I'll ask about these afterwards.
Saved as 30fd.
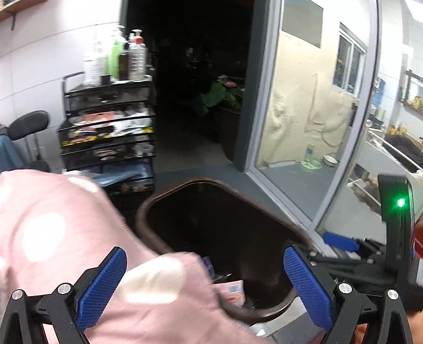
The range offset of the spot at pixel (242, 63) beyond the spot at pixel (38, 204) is 2147 millimetres.
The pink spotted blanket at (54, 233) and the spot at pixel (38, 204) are 74 millimetres apart.
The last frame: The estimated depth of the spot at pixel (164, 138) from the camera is 2359 millimetres.
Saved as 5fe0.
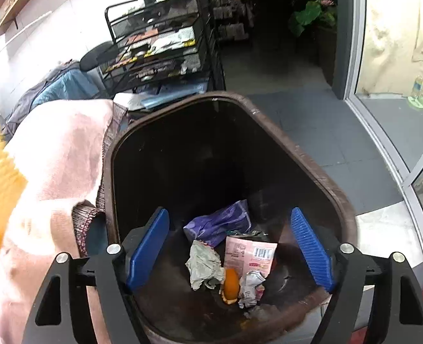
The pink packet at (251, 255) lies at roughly 362 millimetres from the camera.
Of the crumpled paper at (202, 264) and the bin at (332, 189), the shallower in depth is the bin.
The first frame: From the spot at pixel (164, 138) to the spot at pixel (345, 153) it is 1996 millimetres.
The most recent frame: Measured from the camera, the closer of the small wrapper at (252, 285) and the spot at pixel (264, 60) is the small wrapper at (252, 285).
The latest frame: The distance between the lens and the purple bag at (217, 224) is 419 millimetres.
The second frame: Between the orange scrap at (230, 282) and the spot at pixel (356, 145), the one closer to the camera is the orange scrap at (230, 282).
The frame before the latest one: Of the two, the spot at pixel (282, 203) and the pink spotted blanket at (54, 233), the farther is the spot at pixel (282, 203).
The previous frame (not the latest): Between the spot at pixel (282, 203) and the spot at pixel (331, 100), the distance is 1334 millimetres.
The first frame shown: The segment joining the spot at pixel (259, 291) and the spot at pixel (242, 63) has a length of 2640 millimetres.
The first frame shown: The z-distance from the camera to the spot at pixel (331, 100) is 1756 millimetres.
